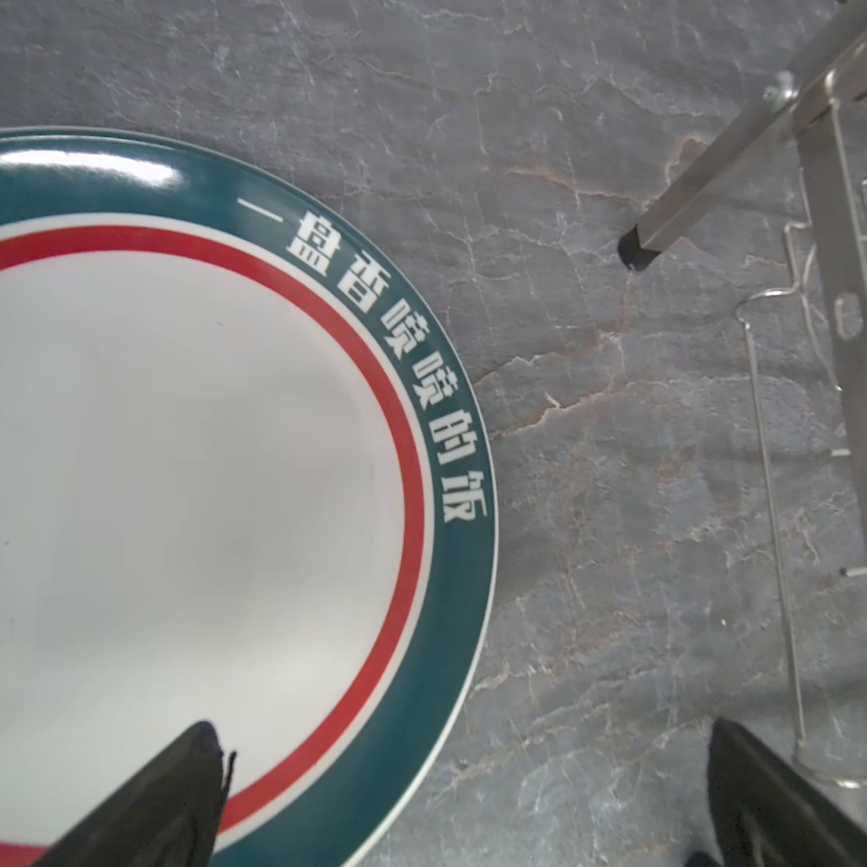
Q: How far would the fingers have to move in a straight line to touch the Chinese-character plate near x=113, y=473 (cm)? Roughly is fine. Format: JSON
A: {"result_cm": 12}
